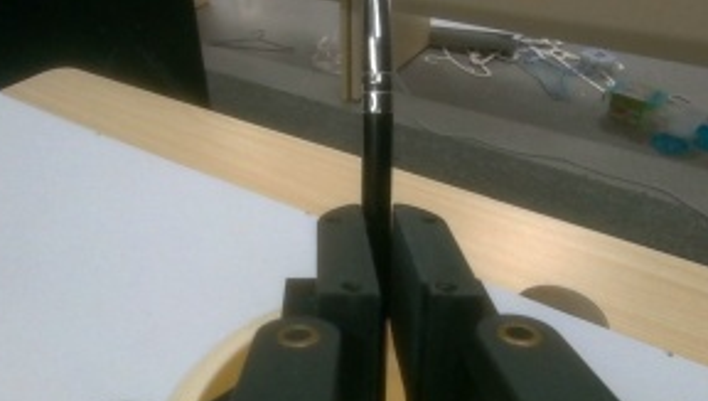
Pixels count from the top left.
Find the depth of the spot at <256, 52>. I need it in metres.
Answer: The depth of the spot at <256, 52> is 2.34 m.
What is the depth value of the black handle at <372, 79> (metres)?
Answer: The scene depth at the black handle at <372, 79> is 0.10 m.
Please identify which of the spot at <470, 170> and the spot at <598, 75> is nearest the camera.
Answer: Comparing how far the spot at <470, 170> and the spot at <598, 75> are from the camera, the nearer is the spot at <470, 170>.
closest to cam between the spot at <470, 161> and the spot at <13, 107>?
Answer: Looking at the spot at <470, 161> and the spot at <13, 107>, the camera sits closer to the spot at <13, 107>.
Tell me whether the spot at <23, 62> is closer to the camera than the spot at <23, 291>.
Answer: No.
